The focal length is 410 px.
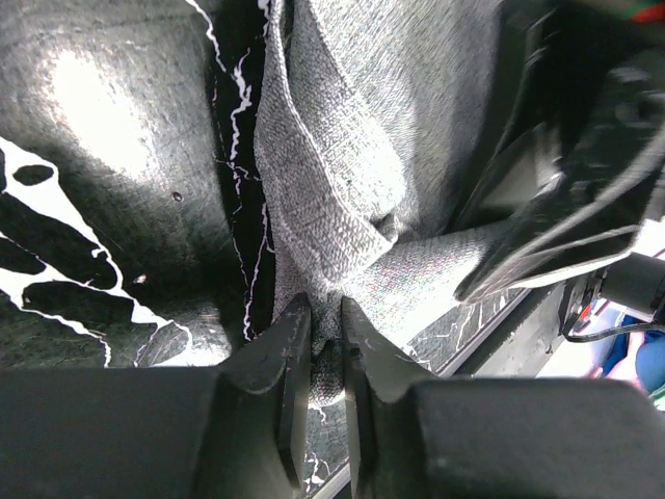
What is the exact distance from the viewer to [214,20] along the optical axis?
106 mm

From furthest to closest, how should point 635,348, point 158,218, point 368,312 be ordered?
point 635,348 → point 368,312 → point 158,218

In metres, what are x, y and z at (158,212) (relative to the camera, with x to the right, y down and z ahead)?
(-0.049, -0.011, 0.113)

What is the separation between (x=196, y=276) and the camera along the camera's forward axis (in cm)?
12.8

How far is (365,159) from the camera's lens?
0.143 m

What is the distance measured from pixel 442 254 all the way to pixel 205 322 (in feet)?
0.334

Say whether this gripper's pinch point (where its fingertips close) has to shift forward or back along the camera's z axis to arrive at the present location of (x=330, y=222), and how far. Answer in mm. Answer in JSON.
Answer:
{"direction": "back", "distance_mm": 27}

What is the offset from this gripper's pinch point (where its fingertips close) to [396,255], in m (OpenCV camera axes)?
(0.028, -0.019, 0.019)

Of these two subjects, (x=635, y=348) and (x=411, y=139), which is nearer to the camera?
(x=411, y=139)

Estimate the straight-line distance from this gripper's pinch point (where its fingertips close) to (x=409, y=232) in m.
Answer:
0.061

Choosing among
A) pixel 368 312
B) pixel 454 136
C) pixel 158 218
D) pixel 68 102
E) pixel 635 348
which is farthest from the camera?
pixel 635 348

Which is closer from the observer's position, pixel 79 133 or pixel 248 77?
pixel 79 133

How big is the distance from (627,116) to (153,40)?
0.446 feet

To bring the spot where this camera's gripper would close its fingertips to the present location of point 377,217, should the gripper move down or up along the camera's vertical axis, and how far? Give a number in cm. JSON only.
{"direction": "up", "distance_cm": 3.3}

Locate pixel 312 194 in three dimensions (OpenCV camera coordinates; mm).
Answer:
(-6, -17, 121)

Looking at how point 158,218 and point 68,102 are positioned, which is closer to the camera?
point 68,102

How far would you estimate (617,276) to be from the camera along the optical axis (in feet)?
1.487

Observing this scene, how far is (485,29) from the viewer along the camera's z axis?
184 mm

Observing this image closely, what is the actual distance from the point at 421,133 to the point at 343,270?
0.085 metres

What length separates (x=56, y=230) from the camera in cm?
9.8

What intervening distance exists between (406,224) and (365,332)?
92 millimetres

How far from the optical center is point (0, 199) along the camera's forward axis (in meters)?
0.089

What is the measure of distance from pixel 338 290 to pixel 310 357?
24mm

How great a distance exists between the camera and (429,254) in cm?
17.4

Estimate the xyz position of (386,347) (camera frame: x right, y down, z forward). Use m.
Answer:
(0.012, 0.022, 0.094)

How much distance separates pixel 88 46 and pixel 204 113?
1.19 inches

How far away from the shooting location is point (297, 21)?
117 millimetres
